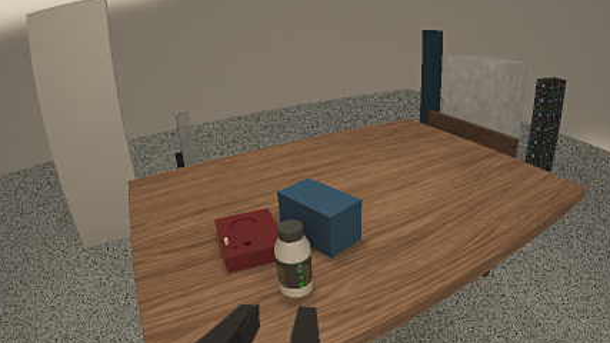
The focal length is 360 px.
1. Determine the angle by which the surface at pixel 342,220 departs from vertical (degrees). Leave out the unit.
1
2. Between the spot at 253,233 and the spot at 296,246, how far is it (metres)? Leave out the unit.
0.135
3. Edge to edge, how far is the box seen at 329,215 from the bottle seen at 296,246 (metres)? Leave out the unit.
0.051
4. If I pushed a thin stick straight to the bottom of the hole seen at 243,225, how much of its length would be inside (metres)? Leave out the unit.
0.004
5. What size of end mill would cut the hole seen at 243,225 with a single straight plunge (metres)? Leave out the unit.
0.044
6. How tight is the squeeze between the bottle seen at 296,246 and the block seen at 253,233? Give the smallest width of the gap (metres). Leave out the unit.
0.039
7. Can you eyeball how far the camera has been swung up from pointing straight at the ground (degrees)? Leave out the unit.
66
